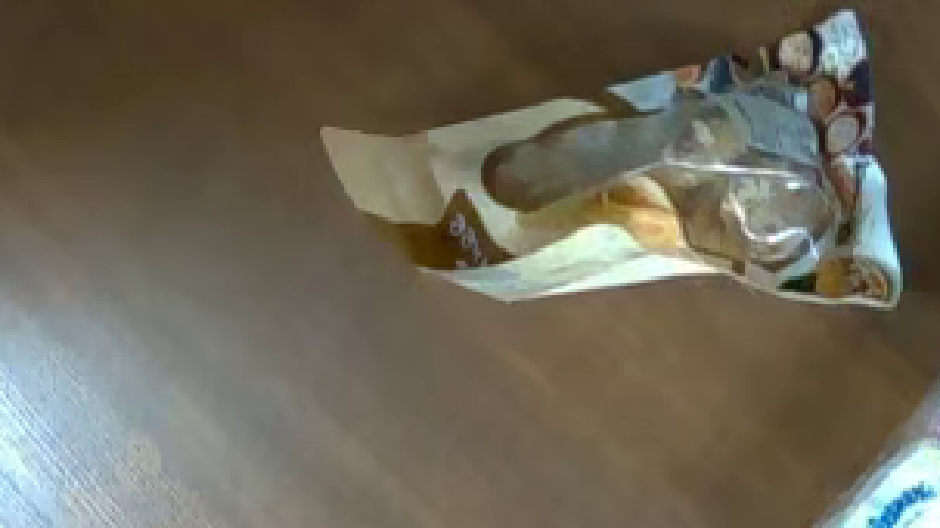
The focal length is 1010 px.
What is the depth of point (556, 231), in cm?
37.0
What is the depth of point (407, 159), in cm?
42.0
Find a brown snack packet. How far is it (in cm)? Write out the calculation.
Position in the image: (708, 172)
Edge pixels: (414, 261), (874, 157)
Apparent size = sqrt((874 - 414)**2 + (261 - 157)**2) = 472 px
True size ~ 17.5 cm
Distance from the camera = focal length * true size / apparent size = 1010 * 17.5 / 472 = 37.4 cm
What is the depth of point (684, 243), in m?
0.370
